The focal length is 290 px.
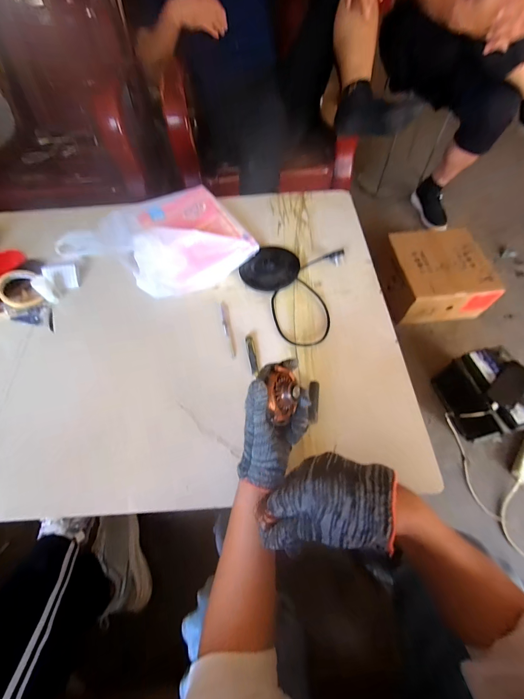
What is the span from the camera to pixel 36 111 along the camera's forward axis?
1.30 meters

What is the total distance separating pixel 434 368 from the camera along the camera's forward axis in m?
1.11

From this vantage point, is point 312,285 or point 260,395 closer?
point 260,395

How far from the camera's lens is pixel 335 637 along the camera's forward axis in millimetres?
657

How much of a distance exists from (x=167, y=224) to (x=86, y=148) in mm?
957

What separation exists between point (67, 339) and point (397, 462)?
724 millimetres

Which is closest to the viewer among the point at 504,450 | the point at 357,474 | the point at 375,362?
the point at 357,474

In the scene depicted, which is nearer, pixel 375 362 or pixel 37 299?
pixel 375 362

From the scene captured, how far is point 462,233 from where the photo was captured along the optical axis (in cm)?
109.9

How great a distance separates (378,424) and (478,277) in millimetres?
854

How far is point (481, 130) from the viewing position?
104.5 cm

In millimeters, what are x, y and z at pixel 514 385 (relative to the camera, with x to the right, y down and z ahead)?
(694, 99, 788)

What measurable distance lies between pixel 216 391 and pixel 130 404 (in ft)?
0.56

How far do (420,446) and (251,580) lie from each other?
1.133ft

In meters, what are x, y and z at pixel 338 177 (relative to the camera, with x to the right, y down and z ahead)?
(0.311, -0.696, 1.161)

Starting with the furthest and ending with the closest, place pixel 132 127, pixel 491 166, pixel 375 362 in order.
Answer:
pixel 132 127, pixel 491 166, pixel 375 362

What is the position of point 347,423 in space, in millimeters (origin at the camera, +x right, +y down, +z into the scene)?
(154, 134, 520)

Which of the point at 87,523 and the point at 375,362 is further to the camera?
the point at 87,523

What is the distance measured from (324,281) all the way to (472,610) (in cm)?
57.2

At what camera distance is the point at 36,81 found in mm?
1233

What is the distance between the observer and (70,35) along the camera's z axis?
1150 mm

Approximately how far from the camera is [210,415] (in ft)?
1.77

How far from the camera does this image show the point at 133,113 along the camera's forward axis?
4.190 feet
